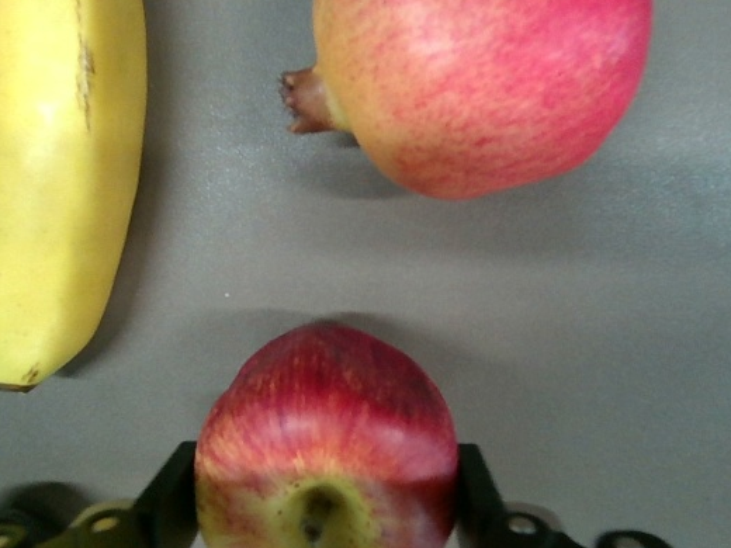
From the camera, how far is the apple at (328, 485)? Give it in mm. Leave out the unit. 126
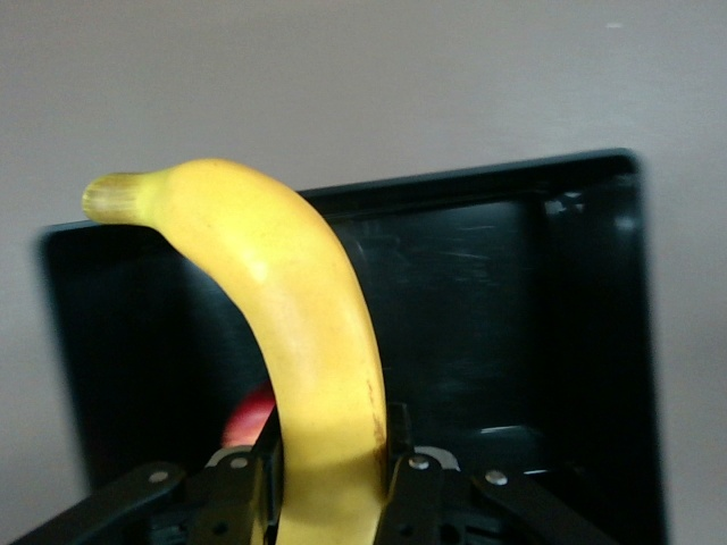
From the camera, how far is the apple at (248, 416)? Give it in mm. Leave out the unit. 271
